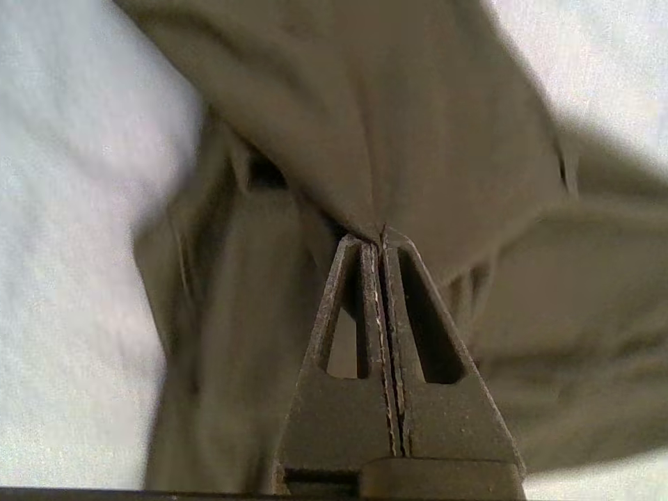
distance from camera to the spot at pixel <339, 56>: 0.223 meters
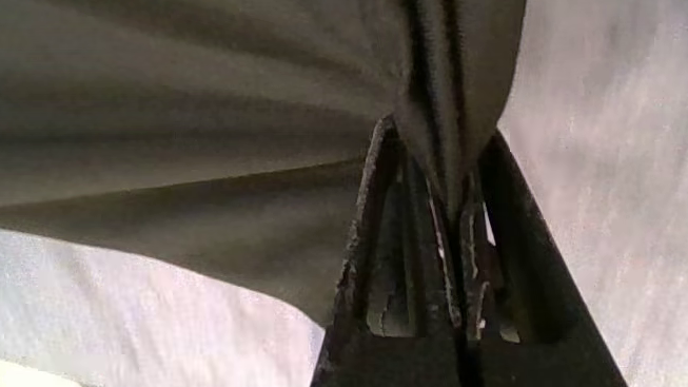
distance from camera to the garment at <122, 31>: 0.142 meters
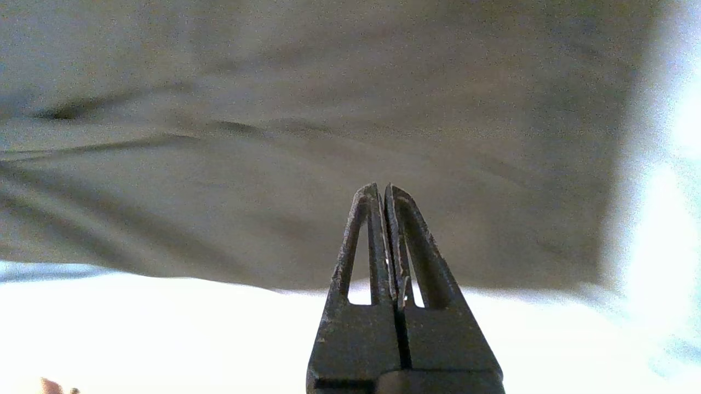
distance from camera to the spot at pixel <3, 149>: 0.219 meters
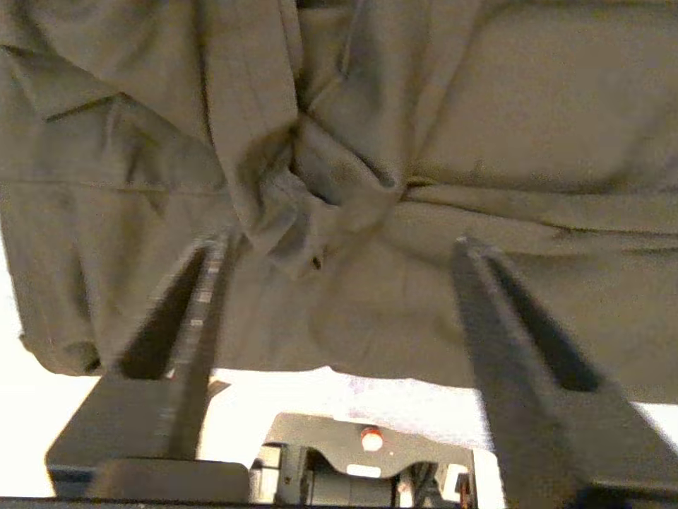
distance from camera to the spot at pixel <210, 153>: 0.206 meters
